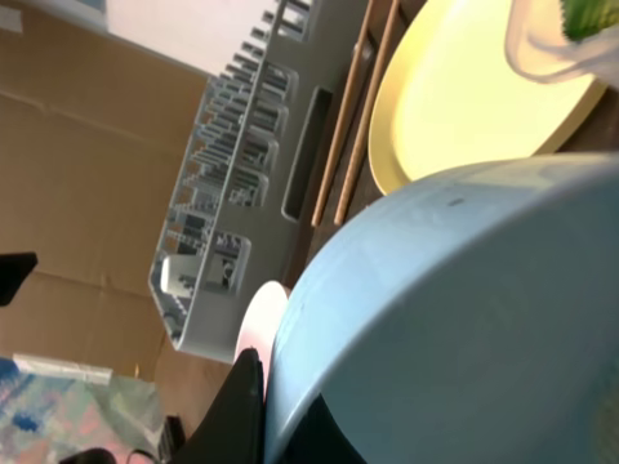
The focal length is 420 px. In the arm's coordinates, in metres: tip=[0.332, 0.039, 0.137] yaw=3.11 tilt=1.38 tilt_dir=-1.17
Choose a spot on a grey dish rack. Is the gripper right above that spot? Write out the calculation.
Grey dish rack: at (232, 221)
Spot straight below the gripper: (521, 423)
Offset right in the image ≈ -0.232 m
Offset up in the image ≈ 0.245 m
Image right, in the arm's axes = (cos(yaw), sin(yaw)) = (cos(3.11), sin(3.11)) = (-1.000, 0.032)
Image up, in the arm's axes = (-sin(yaw), cos(yaw)) = (-0.032, -1.000)
Move = offset right × image right + offset up × image up = -0.232 × (-1.000, 0.032) + 0.245 × (-0.032, -1.000) = (0.224, -0.252) m
Goal = tip + move = (0.332, 0.039) + (0.224, -0.252) = (0.556, -0.213) m
Length of the move = √(0.224² + (-0.252)²) = 0.337 m
Lined up (within 0.02 m)? 0.337 ≥ 0.02, so no
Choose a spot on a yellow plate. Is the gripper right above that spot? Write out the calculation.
Yellow plate: at (462, 115)
Spot straight below the gripper: (521, 423)
Offset right in the image ≈ -0.012 m
Offset up in the image ≈ 0.197 m
Image right, in the arm's axes = (cos(yaw), sin(yaw)) = (cos(3.11), sin(3.11)) = (-1.000, 0.032)
Image up, in the arm's axes = (-sin(yaw), cos(yaw)) = (-0.032, -1.000)
Move = offset right × image right + offset up × image up = -0.012 × (-1.000, 0.032) + 0.197 × (-0.032, -1.000) = (0.006, -0.197) m
Goal = tip + move = (0.332, 0.039) + (0.006, -0.197) = (0.338, -0.158) m
Length of the move = √(0.006² + (-0.197)²) = 0.197 m
Lined up (within 0.02 m)? 0.197 ≥ 0.02, so no
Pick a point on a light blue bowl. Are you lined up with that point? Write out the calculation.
Light blue bowl: at (479, 298)
Spot straight below the gripper: (521, 423)
Offset right in the image ≈ 0.019 m (as if seen from straight overhead; perspective puts the point's pixel left of the landing spot)
Offset up in the image ≈ 0.025 m
Image right, in the arm's axes = (cos(yaw), sin(yaw)) = (cos(3.11), sin(3.11)) = (-1.000, 0.032)
Image up, in the arm's axes = (-sin(yaw), cos(yaw)) = (-0.032, -1.000)
Move = offset right × image right + offset up × image up = 0.019 × (-1.000, 0.032) + 0.025 × (-0.032, -1.000) = (-0.020, -0.024) m
Goal = tip + move = (0.332, 0.039) + (-0.020, -0.024) = (0.312, 0.015) m
Length of the move = √((-0.020)² + (-0.024)²) = 0.031 m
Lined up (within 0.02 m)? 0.031 ≥ 0.02, so no
